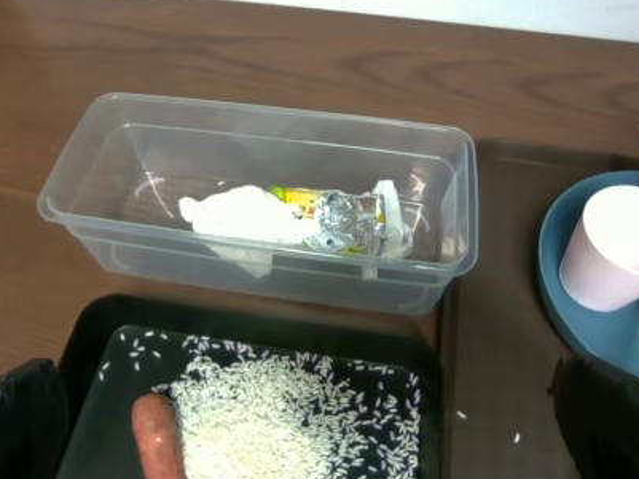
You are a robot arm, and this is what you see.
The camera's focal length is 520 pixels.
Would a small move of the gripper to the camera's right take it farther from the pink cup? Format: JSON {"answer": "no"}
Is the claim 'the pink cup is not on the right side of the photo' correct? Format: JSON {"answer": "no"}
